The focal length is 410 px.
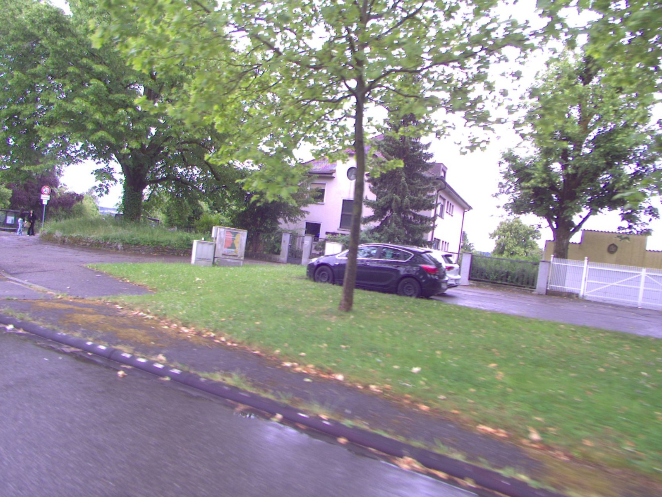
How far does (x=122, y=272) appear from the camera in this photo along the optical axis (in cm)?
1149

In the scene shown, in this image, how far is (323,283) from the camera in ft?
37.5

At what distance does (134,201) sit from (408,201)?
1603 cm

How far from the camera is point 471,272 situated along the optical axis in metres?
20.2

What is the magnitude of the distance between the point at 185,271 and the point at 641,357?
11.2 m

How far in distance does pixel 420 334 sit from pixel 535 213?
57.3ft

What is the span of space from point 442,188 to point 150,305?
25.3 m

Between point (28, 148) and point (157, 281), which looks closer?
point (157, 281)

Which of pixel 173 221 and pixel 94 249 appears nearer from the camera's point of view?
pixel 94 249

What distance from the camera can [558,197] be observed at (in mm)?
19451

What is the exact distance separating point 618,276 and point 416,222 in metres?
11.0

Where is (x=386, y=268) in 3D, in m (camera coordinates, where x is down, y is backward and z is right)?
(0.54, -11.26, 1.53)

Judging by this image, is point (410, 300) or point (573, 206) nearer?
point (410, 300)

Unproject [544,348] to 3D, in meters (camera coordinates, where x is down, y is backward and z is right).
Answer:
(1.55, -6.48, 3.44)

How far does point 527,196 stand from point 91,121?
63.2 ft

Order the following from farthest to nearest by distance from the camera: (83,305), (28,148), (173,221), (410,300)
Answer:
(173,221), (28,148), (410,300), (83,305)

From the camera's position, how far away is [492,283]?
1953cm

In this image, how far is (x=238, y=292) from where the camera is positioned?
30.9 ft

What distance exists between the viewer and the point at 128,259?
15355mm

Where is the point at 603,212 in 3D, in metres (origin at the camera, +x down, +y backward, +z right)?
(-1.55, -18.30, 12.40)

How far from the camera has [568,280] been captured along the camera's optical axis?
73.9 ft

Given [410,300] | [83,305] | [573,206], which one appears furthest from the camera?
[573,206]

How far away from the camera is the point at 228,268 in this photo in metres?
13.7
